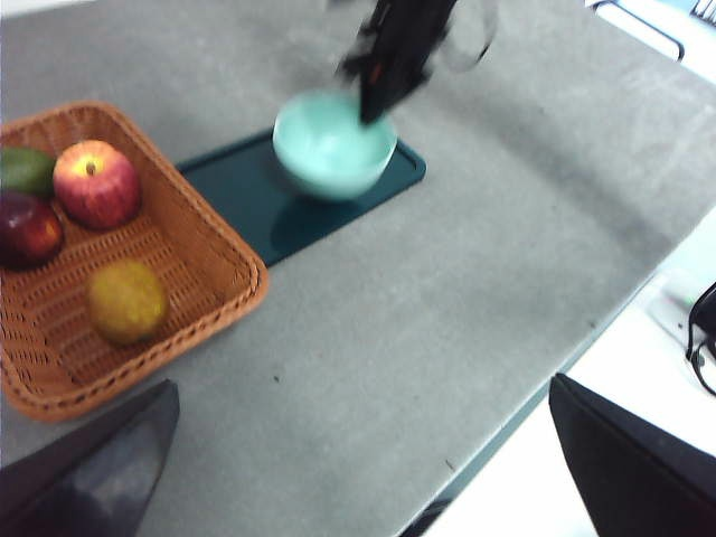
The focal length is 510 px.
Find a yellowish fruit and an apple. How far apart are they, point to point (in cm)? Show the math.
Yellowish fruit: at (129, 300), depth ≈ 39.1 cm
Apple: at (96, 185), depth ≈ 42.9 cm
Difference across the image ≈ 10.5 cm
Depth difference = 42.9 − 39.1 = 3.8 cm
Total distance = √(difference across the image² + depth difference²) = √(10.5² + 3.8²) = 11.2 cm
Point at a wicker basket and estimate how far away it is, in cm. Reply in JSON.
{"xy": [214, 229], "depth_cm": 43.3}
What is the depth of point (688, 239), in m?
0.622
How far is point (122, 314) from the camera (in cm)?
38.7
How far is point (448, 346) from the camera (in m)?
0.476
